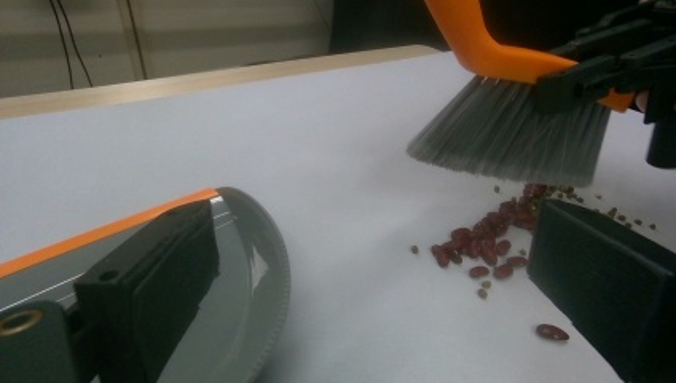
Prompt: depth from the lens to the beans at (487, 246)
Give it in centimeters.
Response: 24.3

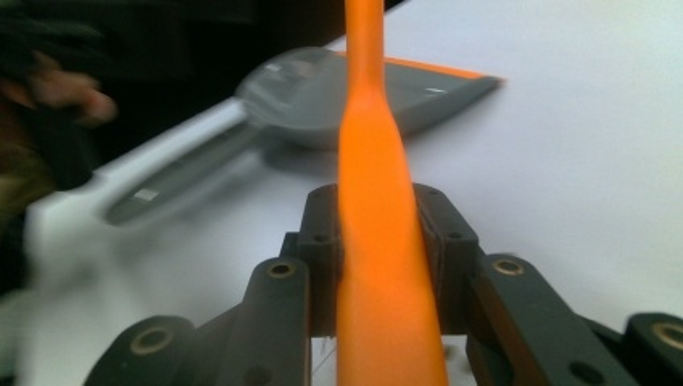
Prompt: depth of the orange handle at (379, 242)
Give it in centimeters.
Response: 8.2

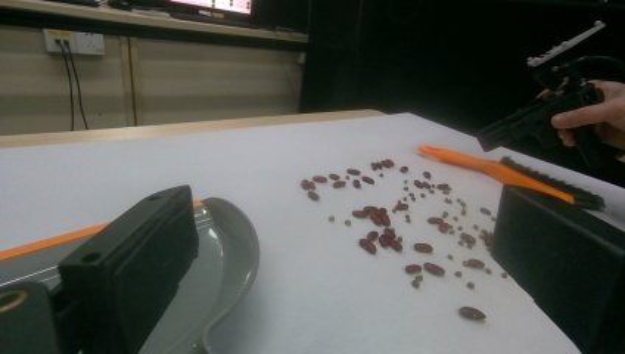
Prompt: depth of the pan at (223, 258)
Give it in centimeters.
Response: 23.0

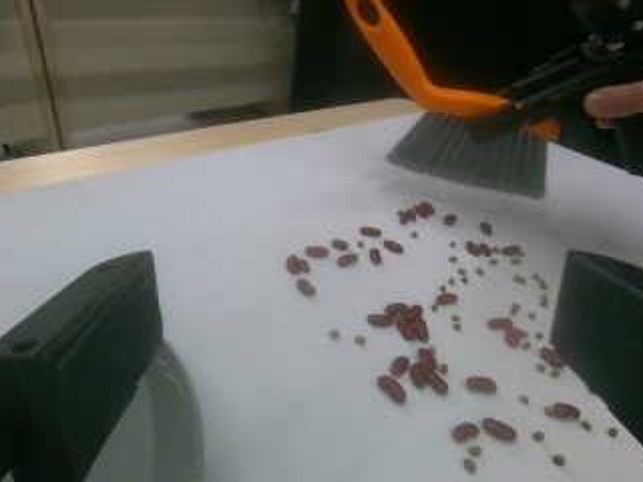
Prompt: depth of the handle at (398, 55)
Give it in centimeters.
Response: 33.7

